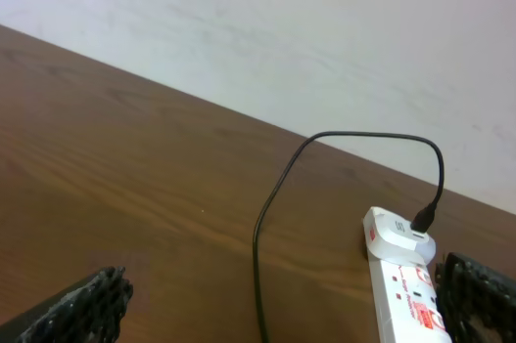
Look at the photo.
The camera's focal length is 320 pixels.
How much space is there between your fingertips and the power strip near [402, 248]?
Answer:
Approximately 27.5cm
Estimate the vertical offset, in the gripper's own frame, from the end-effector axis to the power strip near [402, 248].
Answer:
Down: 13.6cm
